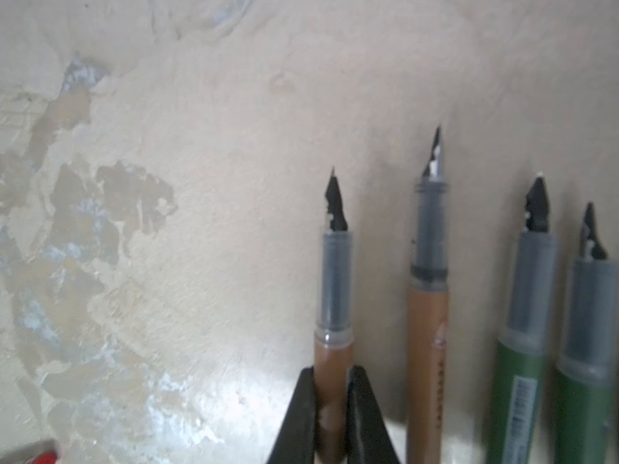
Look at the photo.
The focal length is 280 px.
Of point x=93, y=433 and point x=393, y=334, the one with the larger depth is point x=93, y=433.
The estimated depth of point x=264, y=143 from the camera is 102 millimeters.
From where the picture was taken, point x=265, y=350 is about 108 millimeters away.
